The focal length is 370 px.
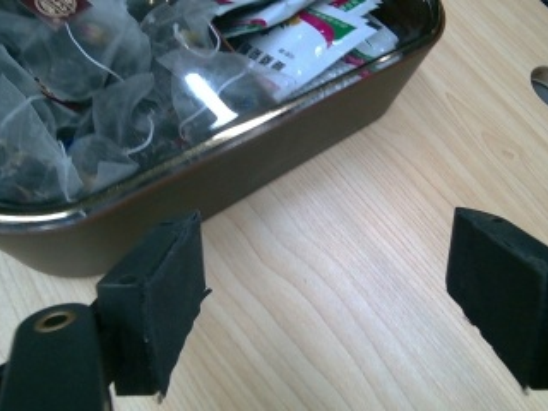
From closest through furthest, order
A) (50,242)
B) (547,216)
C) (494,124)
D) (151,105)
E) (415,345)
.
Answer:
(50,242) < (151,105) < (415,345) < (547,216) < (494,124)

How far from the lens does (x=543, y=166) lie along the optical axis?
0.257 meters

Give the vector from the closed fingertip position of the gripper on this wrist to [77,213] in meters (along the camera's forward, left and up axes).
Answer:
(0.011, 0.078, 0.004)

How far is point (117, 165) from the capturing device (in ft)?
0.456

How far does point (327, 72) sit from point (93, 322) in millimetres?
164

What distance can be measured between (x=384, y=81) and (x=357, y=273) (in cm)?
10.3

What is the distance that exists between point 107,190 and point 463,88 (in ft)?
0.856

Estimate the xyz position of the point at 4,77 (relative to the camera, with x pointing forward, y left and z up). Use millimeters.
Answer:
(145, 101, 48)

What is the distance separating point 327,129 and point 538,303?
0.145 metres

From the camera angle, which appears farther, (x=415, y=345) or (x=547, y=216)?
(x=547, y=216)

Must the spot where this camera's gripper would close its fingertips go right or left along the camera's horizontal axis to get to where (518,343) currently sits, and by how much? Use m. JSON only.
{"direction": "right", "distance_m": 0.032}

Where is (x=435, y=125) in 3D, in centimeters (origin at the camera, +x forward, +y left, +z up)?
(25.3, -11.3, 5.6)

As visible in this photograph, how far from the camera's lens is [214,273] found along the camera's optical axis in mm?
186

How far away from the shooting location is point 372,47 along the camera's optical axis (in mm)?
207

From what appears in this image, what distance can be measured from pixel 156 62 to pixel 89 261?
8.8cm

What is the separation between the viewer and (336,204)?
0.214 metres

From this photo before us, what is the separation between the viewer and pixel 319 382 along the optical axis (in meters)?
0.175

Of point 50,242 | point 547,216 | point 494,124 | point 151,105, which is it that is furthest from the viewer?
point 494,124

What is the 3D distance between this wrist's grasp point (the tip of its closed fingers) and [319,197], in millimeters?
103

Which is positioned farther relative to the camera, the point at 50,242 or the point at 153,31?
the point at 153,31

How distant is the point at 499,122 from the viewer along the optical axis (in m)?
0.266

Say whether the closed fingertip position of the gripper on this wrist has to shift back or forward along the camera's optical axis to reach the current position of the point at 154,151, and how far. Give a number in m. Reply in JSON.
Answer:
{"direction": "forward", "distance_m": 0.042}

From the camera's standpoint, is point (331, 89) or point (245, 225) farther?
point (245, 225)

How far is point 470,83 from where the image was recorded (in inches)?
10.91

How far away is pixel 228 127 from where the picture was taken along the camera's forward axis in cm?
14.6

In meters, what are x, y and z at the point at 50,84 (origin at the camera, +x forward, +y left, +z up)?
(0.151, 0.088, 0.048)

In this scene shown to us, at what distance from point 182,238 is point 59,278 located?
0.390 feet
